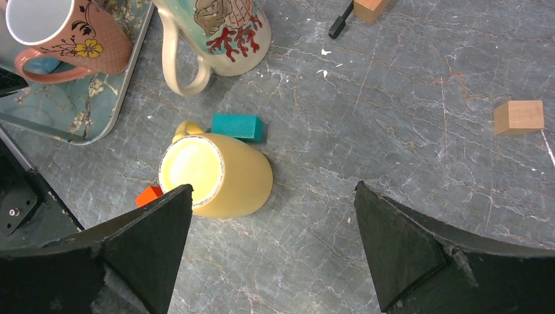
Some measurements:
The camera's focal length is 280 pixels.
Question: How far ahead of the fingertips, in the direction they point, is the mug at (211, 161)? Round it.
Answer: 2 in

Question: How far am I from the tray at (68, 110), measured at the fingertips? Round it.
Answer: 15 in

Question: Gripper needs to go left or right to reach the mug at (211, 161)?
Answer: left

